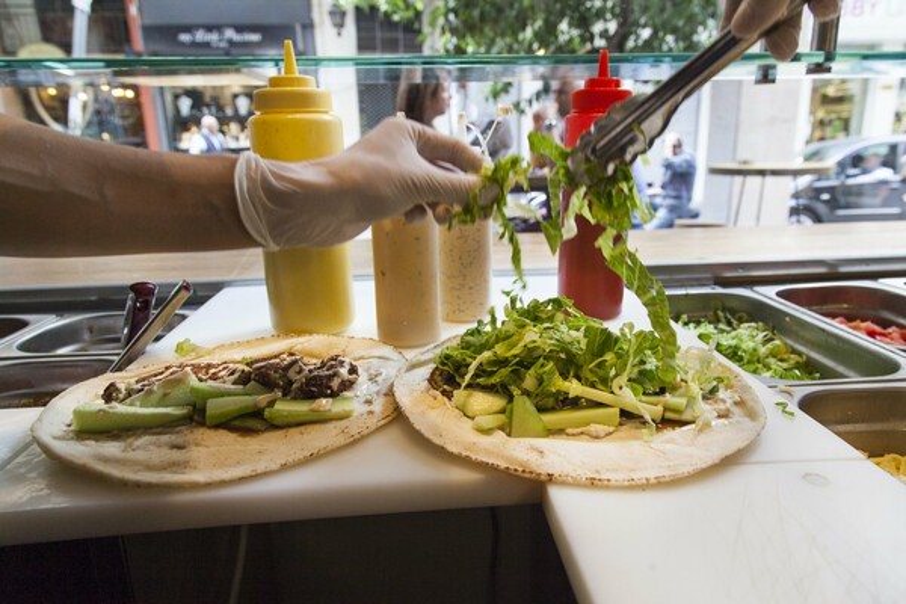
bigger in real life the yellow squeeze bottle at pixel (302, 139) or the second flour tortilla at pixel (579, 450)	The yellow squeeze bottle.
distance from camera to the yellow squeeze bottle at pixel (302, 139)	618 mm.
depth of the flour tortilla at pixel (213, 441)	486 mm.
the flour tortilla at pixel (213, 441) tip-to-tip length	233 mm.
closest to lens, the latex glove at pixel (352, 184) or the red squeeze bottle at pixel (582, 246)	The latex glove.
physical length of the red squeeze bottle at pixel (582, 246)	257 mm.
